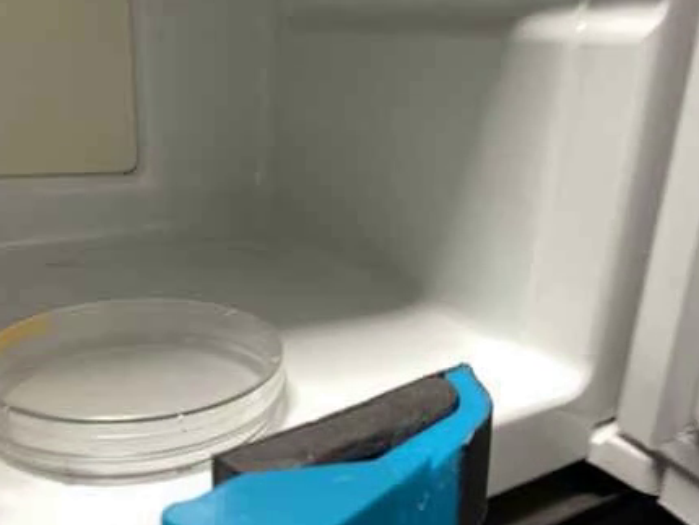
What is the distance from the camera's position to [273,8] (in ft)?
1.46

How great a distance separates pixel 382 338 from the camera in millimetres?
316

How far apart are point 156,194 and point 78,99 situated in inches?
2.64

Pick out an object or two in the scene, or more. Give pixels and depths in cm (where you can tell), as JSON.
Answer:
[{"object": "incubator", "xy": [501, 238], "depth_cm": 29.7}, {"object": "clear petri dish", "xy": [127, 386]}]

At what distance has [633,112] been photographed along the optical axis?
24.2 cm

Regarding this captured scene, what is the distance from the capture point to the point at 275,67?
1.479 ft

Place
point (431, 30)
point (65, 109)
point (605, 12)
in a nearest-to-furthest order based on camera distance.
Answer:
point (605, 12) → point (431, 30) → point (65, 109)

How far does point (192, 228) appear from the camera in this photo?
0.46 meters

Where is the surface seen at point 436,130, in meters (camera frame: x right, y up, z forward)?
(0.039, 0.058, 0.327)

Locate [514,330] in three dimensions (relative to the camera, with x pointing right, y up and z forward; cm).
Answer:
(6.7, -2.8, 29.6)

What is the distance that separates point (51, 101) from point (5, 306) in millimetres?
128

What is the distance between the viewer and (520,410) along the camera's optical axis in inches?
10.20

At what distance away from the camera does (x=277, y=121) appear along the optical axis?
0.46m

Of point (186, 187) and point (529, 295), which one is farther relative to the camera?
point (186, 187)

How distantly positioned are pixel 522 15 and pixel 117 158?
0.25 m

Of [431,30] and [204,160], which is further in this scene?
[204,160]

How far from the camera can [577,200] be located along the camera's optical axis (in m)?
0.26

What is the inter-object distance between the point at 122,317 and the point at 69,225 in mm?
168
